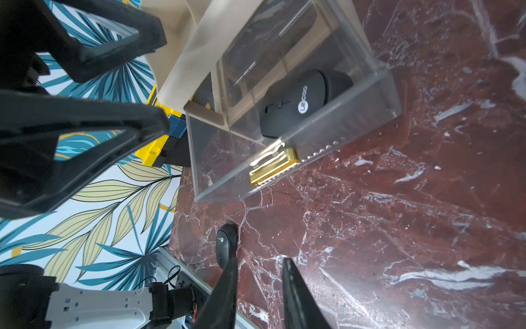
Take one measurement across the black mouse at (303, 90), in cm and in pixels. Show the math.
True size ≈ 8.3 cm
Opposite edges: (259, 122), (333, 70)
Apparent size = √((333 − 259)² + (122 − 70)²) = 90 px
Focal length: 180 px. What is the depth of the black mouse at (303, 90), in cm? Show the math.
Depth = focal length × true size / apparent size = 180 × 8.3 / 90 = 16.6 cm
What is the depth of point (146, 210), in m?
0.721
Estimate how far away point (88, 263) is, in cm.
59.9
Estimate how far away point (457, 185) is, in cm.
21.5
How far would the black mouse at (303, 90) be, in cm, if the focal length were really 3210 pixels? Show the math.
Depth = focal length × true size / apparent size = 3210 × 8.3 / 90 = 296.0 cm
